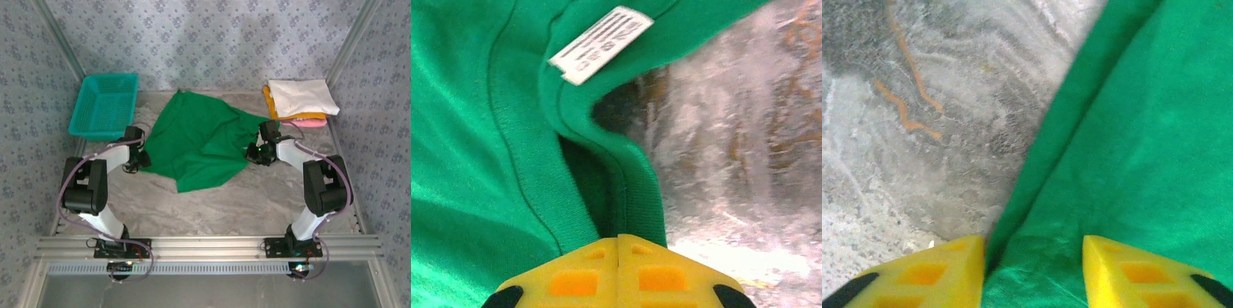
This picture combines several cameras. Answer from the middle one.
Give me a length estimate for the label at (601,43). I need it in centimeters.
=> ~3.5 cm
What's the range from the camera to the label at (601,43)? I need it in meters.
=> ~0.108 m
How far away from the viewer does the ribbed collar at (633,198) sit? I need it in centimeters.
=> ~10.9 cm
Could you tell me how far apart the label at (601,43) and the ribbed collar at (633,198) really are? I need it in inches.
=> ~2.2 in
